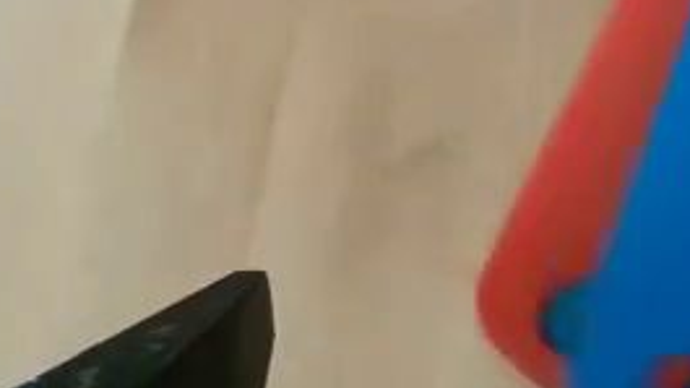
is the point at [238, 123] nearer to camera compared to the point at [535, 126]
True or false?
Answer:
False
What's the depth to the point at [386, 264]?
Answer:
About 0.175 m
the depth at the point at [641, 292]?
Answer:
About 0.088 m
